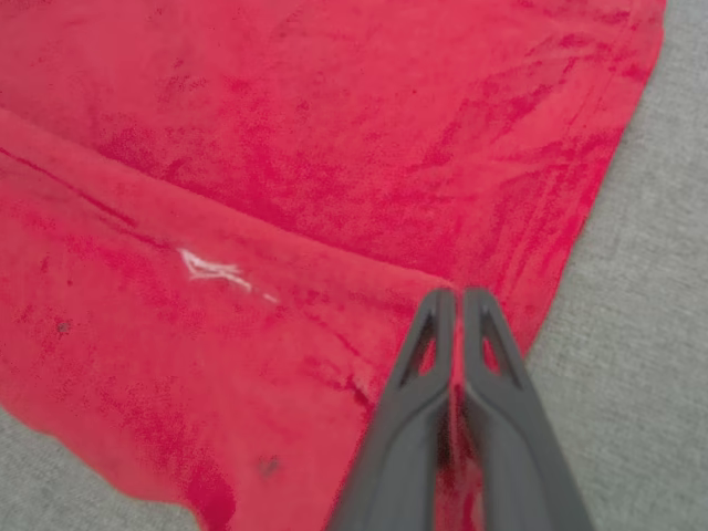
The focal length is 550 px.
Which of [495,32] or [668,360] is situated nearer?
[668,360]

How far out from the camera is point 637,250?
0.164 meters

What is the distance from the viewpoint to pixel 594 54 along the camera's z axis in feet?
0.639

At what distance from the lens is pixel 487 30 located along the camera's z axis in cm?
20.6

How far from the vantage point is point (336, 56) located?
0.210 metres

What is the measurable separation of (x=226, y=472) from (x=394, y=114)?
0.420ft

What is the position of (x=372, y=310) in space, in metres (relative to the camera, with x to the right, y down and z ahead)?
(0.006, 0.013, 0.163)

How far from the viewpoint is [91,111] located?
0.214 m

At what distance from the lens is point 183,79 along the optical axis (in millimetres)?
213

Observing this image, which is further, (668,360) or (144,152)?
(144,152)

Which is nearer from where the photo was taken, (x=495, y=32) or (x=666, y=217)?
(x=666, y=217)

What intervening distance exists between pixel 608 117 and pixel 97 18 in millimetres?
203

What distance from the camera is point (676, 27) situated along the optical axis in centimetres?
20.4

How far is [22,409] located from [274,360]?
0.079 meters

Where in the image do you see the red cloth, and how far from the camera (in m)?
(242, 81), 0.209 m

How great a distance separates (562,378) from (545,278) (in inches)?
1.24

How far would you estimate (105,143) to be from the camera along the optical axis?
207 mm

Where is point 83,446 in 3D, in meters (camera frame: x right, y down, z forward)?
(-0.078, 0.053, 0.171)
